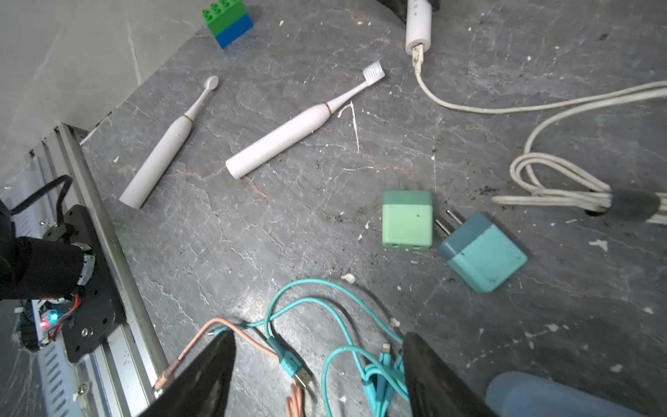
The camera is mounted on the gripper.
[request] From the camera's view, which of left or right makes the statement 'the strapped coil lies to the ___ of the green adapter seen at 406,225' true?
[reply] Right
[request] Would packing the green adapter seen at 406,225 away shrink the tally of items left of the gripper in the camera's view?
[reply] No
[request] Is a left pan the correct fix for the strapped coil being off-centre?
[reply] No
